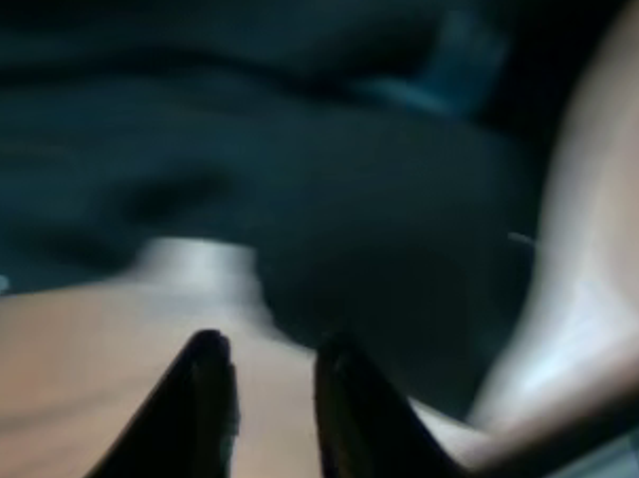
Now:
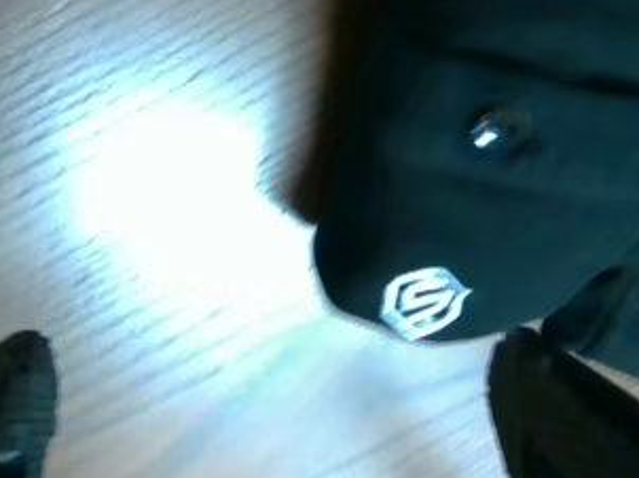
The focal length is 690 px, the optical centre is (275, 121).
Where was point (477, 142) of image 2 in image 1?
moved
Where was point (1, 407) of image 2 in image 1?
on the gripper
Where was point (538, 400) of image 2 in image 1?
on the gripper
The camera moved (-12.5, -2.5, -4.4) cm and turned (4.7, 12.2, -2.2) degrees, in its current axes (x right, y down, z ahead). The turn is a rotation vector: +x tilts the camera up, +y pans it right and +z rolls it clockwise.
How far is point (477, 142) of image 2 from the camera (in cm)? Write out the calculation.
Match in image 1: it moved, so can't triangulate
Estimated depth ≈ 15.9 cm
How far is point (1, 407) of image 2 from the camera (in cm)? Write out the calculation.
Match in image 1: it moves with the camera, so can't triangulate
Estimated depth ≈ 7.7 cm
